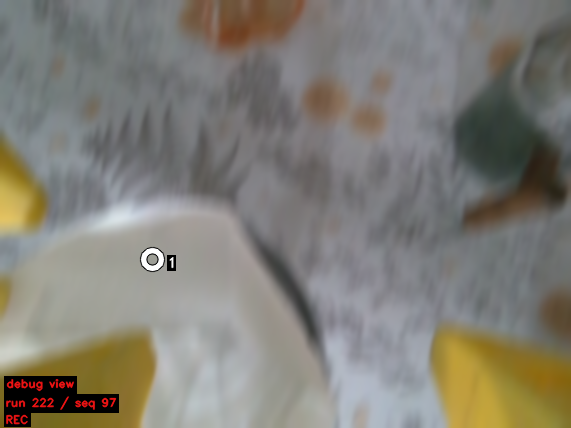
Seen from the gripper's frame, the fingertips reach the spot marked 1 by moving 5.0 cm to the left, 0.3 cm up and 3.8 cm forward.
